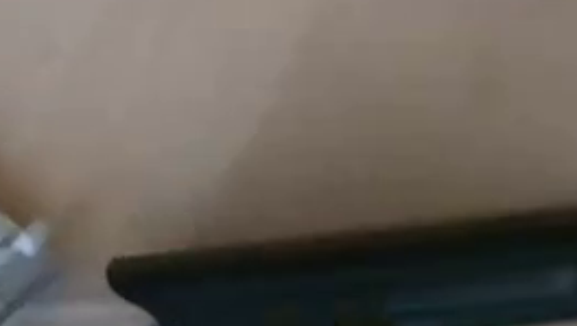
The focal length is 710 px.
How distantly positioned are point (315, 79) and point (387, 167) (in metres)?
0.031

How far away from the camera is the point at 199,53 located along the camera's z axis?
0.194 meters

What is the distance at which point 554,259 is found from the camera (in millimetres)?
177

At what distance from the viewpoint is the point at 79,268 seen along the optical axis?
0.636 feet

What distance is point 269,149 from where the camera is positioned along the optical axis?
19.6 centimetres

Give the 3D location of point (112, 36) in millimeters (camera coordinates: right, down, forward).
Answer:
(-48, -34, 192)

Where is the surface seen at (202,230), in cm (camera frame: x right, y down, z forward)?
(-2.4, 1.9, 19.6)

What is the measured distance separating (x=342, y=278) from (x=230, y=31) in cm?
7.3

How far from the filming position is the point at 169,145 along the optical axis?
19.4 cm

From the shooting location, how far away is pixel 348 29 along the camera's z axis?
19.6 centimetres

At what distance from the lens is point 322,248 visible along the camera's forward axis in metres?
0.179

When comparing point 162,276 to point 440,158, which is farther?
point 440,158

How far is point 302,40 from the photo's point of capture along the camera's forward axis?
0.195 meters

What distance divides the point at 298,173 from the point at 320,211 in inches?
0.47

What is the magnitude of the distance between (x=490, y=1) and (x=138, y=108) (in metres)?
0.099

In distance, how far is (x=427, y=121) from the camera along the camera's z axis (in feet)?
0.653

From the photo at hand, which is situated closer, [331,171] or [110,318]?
[110,318]

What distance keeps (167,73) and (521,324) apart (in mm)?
113

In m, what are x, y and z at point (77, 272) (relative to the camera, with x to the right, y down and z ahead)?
(-0.058, 0.030, 0.190)

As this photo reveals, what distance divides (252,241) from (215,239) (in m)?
0.010
